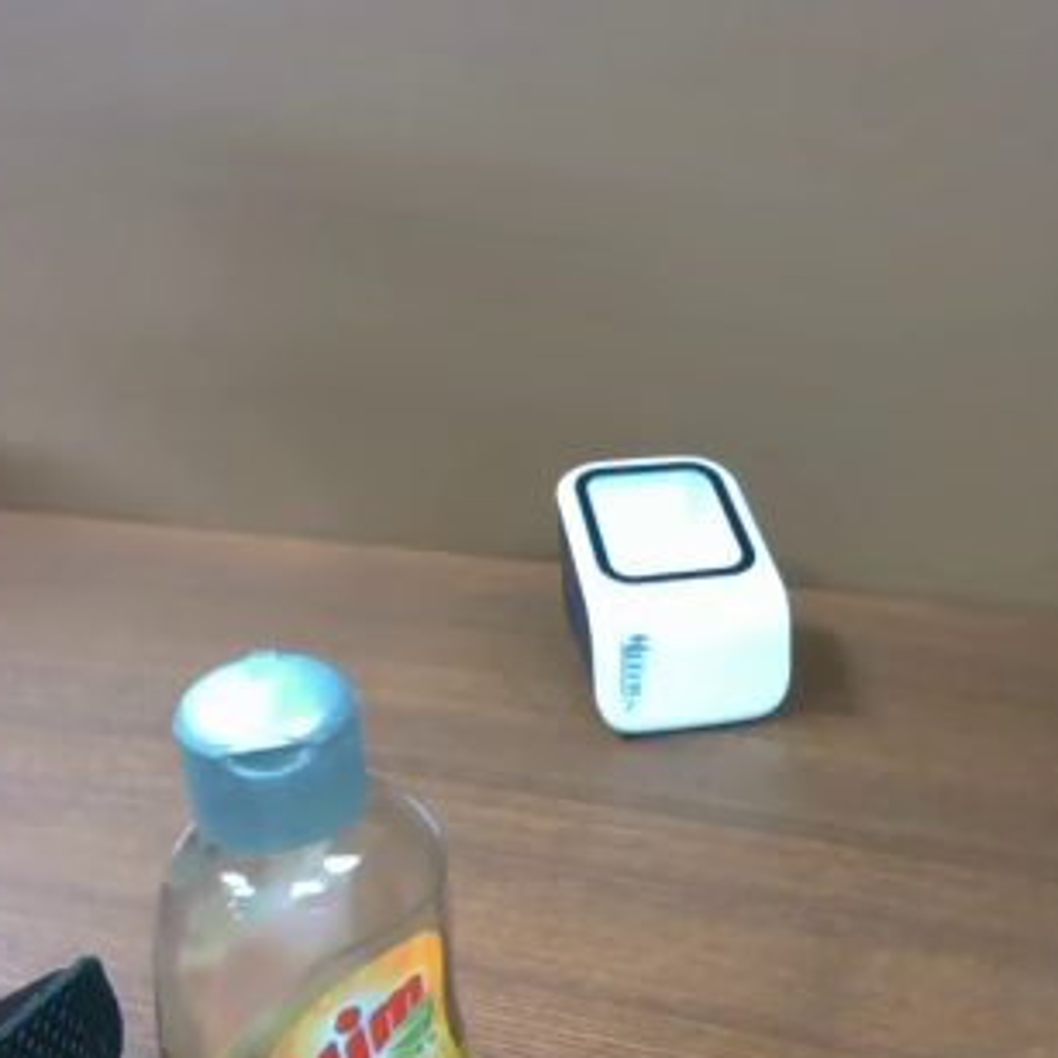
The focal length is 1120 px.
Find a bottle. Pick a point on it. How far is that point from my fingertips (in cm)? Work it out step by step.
Where the fingertips would meet: at (655, 1027), depth ≈ 9.5 cm
Bottle: at (304, 966), depth ≈ 20.0 cm
Ahead = object depth − fingertip depth = 20.0 − 9.5 = 10.5 cm
Right of the fingertips ≈ -6.3 cm
Down from the fingertips ≈ 2.8 cm
Straight-line distance = √(ahead² + right² + down²) = √(10.5² + (-6.3)² + 2.8²) = 12.6 cm
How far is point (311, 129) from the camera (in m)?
0.592
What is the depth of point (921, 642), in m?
0.580
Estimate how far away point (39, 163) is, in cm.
63.8
